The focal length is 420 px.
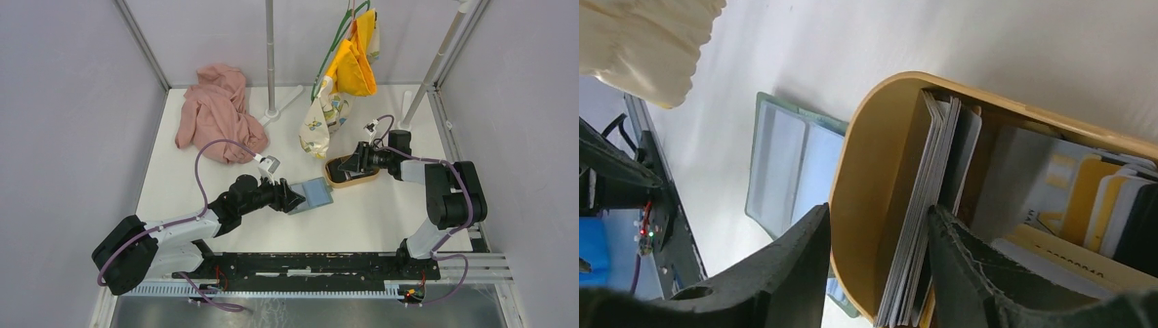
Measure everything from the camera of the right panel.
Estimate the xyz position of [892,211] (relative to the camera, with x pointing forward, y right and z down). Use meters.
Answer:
(0.175, 0.010, 0.020)

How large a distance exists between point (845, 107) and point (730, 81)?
19.6 centimetres

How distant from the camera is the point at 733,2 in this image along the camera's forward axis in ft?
1.37

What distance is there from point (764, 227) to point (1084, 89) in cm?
25.2

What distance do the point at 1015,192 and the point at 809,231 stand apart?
0.280ft

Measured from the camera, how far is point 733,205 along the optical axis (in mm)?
394

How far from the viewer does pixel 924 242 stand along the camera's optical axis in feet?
0.48

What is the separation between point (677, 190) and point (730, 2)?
0.24 meters

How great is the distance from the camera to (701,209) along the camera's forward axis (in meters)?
0.46

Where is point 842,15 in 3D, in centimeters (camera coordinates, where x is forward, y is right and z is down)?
(27.6, -1.6, -9.7)

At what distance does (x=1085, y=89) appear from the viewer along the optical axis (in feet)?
0.51

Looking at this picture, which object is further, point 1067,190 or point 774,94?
point 774,94

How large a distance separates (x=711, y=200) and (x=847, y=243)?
0.30 metres

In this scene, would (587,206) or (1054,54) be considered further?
(587,206)

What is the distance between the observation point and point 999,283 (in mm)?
79

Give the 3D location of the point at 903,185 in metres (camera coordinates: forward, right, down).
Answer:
(0.168, 0.014, 0.008)

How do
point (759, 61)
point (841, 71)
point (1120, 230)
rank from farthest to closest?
point (759, 61)
point (841, 71)
point (1120, 230)

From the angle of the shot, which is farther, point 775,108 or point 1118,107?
point 775,108

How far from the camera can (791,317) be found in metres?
0.08

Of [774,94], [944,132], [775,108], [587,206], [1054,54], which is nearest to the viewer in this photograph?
[944,132]

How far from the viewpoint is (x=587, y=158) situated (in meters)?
0.29

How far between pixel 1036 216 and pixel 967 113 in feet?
0.15

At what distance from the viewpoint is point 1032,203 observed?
0.494 ft
